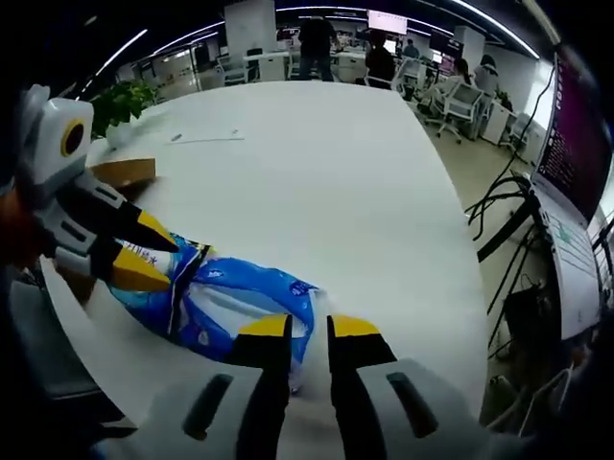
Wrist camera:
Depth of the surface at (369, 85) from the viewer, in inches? approx. 67.8 in
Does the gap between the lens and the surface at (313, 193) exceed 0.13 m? yep
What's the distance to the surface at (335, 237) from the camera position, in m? approx. 0.246 m
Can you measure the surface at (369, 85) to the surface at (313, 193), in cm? approx. 216.0 cm
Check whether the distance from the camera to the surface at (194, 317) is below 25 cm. yep
